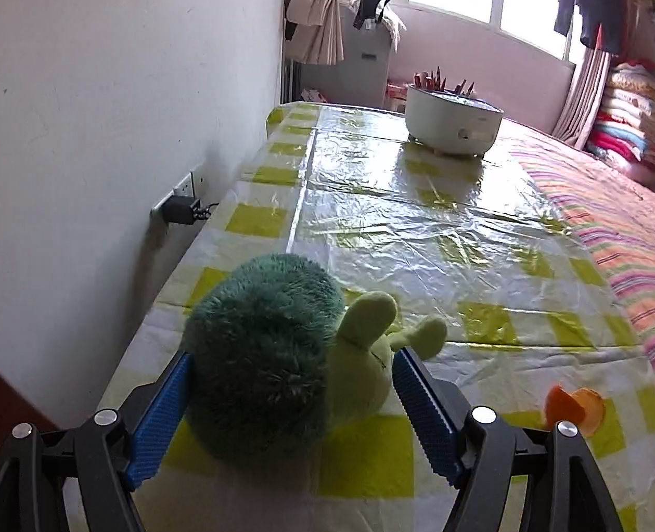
For pixel (421, 66) versus pixel (335, 212), closer to the camera is pixel (335, 212).
For pixel (106, 298) versus pixel (523, 349), closer to the camera is pixel (523, 349).
For pixel (454, 239) versus pixel (323, 368), closer to the camera is pixel (323, 368).
The range from the camera to pixel (39, 294) is 25.9 cm.
